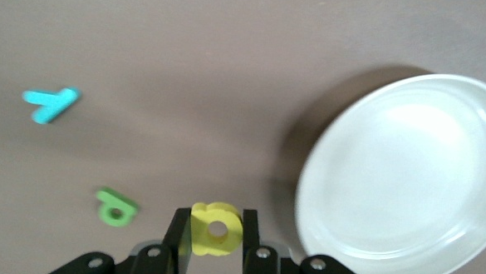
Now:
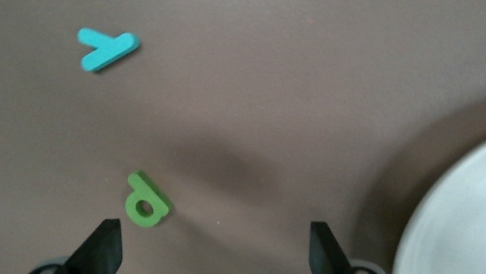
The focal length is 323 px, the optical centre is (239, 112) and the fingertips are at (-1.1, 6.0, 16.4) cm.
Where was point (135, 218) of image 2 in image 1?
[110, 222]
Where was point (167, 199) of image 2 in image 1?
[133, 203]
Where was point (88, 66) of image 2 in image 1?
[40, 119]
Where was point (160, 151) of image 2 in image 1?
[118, 169]
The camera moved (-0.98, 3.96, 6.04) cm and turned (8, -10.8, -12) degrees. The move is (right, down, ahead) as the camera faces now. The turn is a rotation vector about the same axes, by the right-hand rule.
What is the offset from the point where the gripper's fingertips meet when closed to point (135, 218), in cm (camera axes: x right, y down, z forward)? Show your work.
Match in image 1: (110, 222)
Lens distortion: small
Without the rotation = (110, 222) rotated by (-8, 10.8, 12) degrees = (147, 243)
Shift in y = 243 - 218 = 25 px
Pixels from centre = 243 - 112 = 131 px
Depth = (focal length * move down - pixels from centre * move ahead) / shift = (323 * 3.96 - 131 * 6.04) / 25 = (1279.08 - 791.24) / 25 = 487.84 / 25 = 19.5 cm
Right of the camera = (x - centre x) * depth / focal length = (135 - 239) * 19.5 / 323 = -6.3 cm
Down from the camera = (y - centre y) * depth / focal length = (218 - 112) * 19.5 / 323 = 6.4 cm
From the fingertips = (right, down, depth) - fingertips = (-6.3, 6.4, 19.5) - (-1.1, 6.0, 16.4) = (-5.2, 0.4, 3.1) cm
Is that point where the fingertips would close? no
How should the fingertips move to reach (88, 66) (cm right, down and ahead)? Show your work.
Match in image 1: (40, 119)
Lens distortion: small
Without the rotation = (40, 119) rotated by (-8, 10.8, 12) degrees = (113, 129)
Shift in y = 129 - 66 = 63 px
Pixels from centre = 129 - 112 = 17 px
Depth = (focal length * move down - pixels from centre * move ahead) / shift = (323 * 3.96 - 17 * 6.04) / 63 = (1279.08 - 102.68) / 63 = 1176.4 / 63 = 18.7 cm
Right of the camera = (x - centre x) * depth / focal length = (88 - 239) * 18.7 / 323 = -8.7 cm
Down from the camera = (y - centre y) * depth / focal length = (66 - 112) * 18.7 / 323 = -2.7 cm
From the fingertips = (right, down, depth) - fingertips = (-8.7, -2.7, 18.7) - (-1.1, 6.0, 16.4) = (-7.6, -8.7, 2.3) cm
Is that point where the fingertips would close? no
